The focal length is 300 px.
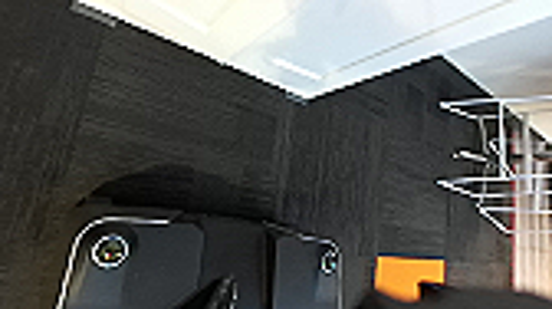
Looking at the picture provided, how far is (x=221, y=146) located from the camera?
37.44 inches

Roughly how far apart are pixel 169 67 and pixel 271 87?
1.218ft

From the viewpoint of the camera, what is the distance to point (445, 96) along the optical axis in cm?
194.9

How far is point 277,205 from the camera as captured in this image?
106.8 cm

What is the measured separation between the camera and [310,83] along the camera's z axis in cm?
103.1

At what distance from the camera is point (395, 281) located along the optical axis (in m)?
1.426

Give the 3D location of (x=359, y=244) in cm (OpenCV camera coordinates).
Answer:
(39.3, 36.9, 132.1)

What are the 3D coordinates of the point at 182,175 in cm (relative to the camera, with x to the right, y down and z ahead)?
(-26.5, 3.9, 87.0)

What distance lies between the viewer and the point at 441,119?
1899 millimetres

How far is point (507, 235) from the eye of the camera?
2465 millimetres

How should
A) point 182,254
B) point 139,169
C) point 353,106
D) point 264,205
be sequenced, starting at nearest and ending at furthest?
point 182,254
point 139,169
point 264,205
point 353,106

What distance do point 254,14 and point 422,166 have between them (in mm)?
1395

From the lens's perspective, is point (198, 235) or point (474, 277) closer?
point (198, 235)

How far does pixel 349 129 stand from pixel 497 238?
6.229 feet

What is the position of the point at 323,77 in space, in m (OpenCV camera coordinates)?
(0.170, -0.282, 0.973)

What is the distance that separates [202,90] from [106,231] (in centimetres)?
54.4

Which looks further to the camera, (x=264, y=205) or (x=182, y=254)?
(x=264, y=205)

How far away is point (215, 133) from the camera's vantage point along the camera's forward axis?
3.088ft

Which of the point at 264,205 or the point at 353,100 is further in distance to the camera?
the point at 353,100

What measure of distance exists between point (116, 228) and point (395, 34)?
0.736m

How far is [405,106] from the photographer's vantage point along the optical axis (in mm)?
1642

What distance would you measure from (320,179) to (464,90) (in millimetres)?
1655

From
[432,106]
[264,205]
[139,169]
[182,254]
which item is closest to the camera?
[182,254]
